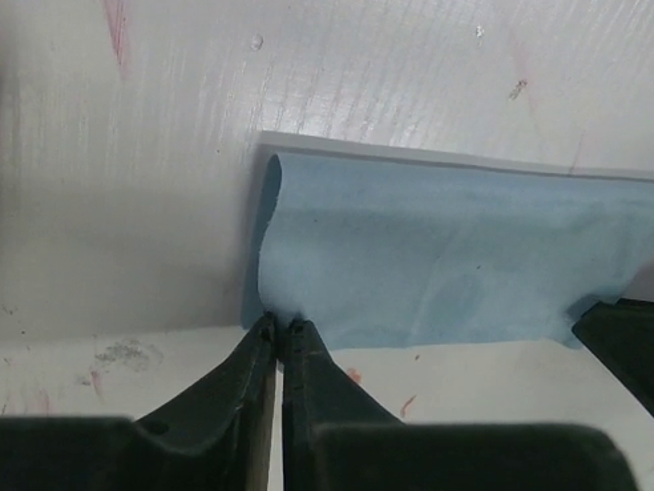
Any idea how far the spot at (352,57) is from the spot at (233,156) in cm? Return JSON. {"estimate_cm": 3.6}
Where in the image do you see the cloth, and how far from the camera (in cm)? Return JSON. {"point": [464, 260], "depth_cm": 16.3}
